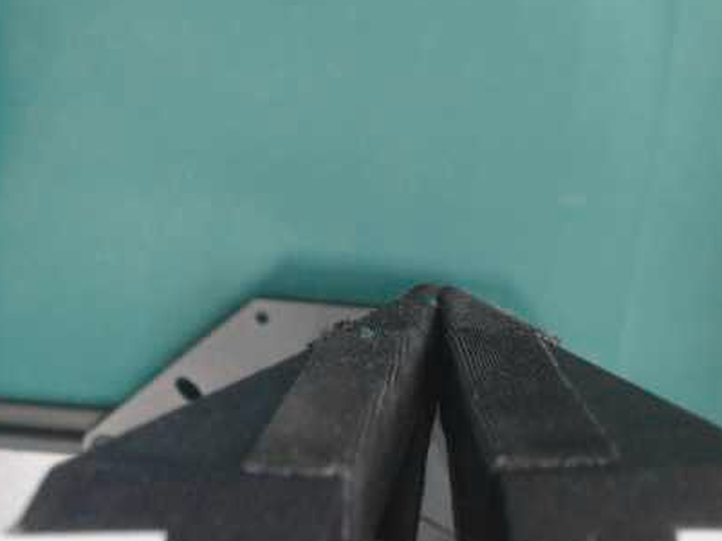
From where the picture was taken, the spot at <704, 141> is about 40.7 centimeters away.
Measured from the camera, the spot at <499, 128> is 40.6 centimeters away.
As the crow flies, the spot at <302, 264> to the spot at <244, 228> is 2.5 centimeters.
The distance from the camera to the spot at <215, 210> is 41.5 centimeters.
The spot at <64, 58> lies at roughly 40.1 centimeters from the camera.
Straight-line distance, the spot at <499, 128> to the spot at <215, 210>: 10.5 centimeters.
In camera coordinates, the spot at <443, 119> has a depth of 40.5 centimeters.
